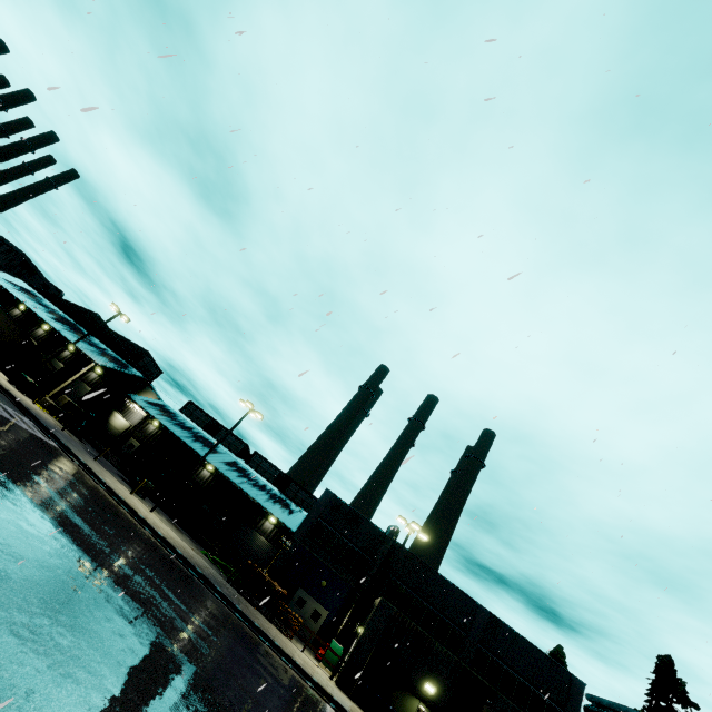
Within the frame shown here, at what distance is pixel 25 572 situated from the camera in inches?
270

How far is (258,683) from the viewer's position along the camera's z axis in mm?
11500

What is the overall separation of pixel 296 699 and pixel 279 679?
1.02 m

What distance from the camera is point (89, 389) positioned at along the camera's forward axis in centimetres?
3922

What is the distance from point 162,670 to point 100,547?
5.61m

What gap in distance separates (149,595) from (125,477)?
1083 inches

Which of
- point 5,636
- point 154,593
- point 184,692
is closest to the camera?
point 5,636

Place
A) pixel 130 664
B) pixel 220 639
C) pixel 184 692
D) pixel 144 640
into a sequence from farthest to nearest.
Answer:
pixel 220 639, pixel 144 640, pixel 184 692, pixel 130 664

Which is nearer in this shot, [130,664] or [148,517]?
[130,664]

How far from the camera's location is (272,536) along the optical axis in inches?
1490

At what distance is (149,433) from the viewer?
4291cm

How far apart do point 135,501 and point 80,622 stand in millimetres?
19964

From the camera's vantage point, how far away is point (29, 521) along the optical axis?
9.05 metres

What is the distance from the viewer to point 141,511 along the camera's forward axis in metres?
22.2

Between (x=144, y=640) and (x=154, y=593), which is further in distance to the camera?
(x=154, y=593)

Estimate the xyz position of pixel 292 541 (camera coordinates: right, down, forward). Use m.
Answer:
(-5.59, 16.19, 31.11)

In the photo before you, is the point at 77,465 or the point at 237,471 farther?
the point at 237,471

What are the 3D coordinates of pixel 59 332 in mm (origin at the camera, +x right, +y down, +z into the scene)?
(-29799, -2404, 35781)

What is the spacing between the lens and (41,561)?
25.3 feet

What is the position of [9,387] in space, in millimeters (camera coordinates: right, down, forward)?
(-25036, 2291, 25719)

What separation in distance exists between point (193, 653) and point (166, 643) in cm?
117

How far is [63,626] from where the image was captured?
20.6ft

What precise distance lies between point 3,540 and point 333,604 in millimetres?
27751
